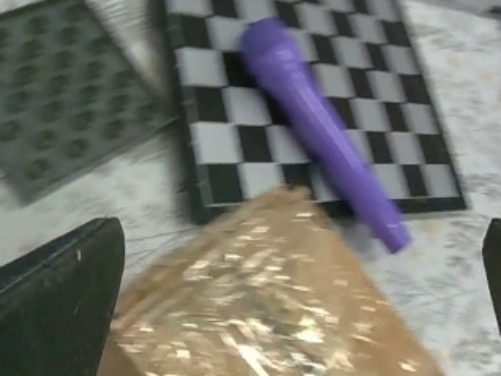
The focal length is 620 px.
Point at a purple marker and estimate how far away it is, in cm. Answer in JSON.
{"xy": [271, 52], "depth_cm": 52.0}
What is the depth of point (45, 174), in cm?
41.6
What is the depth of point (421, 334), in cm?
57.0
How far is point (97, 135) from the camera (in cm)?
45.2
